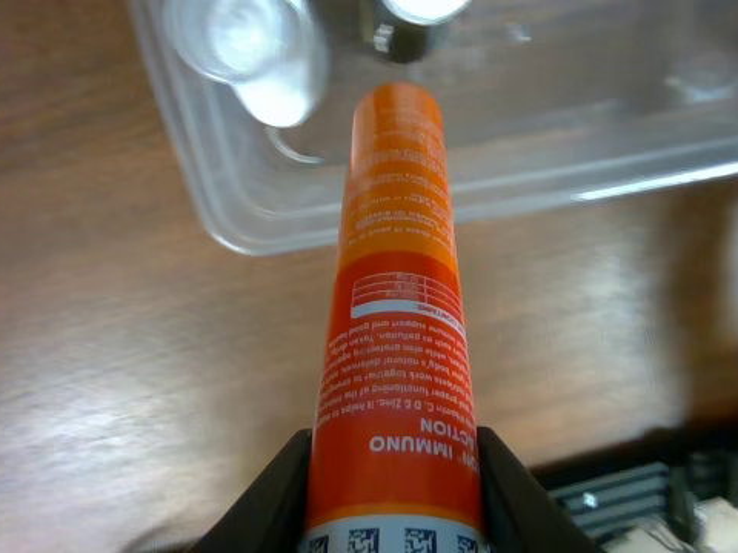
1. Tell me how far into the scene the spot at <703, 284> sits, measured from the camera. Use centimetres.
33.2 cm
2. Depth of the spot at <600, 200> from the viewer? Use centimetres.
30.4 cm
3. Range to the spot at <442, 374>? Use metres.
0.084 m
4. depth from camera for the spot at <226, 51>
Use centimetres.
15.6 cm
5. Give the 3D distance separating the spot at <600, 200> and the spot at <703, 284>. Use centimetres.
10.7 cm
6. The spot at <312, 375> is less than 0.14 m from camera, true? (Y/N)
N
